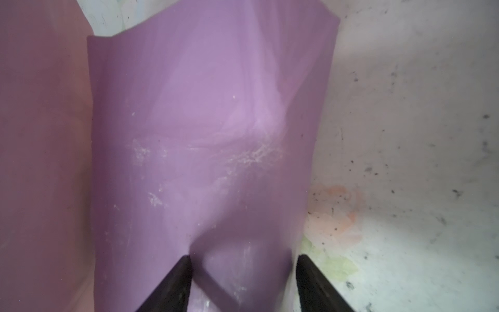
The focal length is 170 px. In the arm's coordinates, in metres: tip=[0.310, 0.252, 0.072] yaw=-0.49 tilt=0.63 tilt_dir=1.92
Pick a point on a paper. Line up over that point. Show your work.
Paper: pixel (210, 81)
Where the gripper would land: (242, 265)
Gap right in the image ≈ -0.003 m
Gap up in the image ≈ 0.084 m
Image right, in the arm's axes = (cos(yaw), sin(yaw)) = (cos(-0.49), sin(-0.49)) = (0.882, -0.471)
Image up, in the arm's axes = (-sin(yaw), cos(yaw)) = (0.471, 0.882)
Move = gap right × image right + gap up × image up = -0.003 × (0.882, -0.471) + 0.084 × (0.471, 0.882) = (0.037, 0.076) m
Goal = tip + move = (0.310, 0.252) + (0.037, 0.076) = (0.347, 0.328) m
Distance to move = √(0.037² + 0.076²) = 0.085 m
Lined up already (within 0.02 m)? 0.085 ≥ 0.02, so no
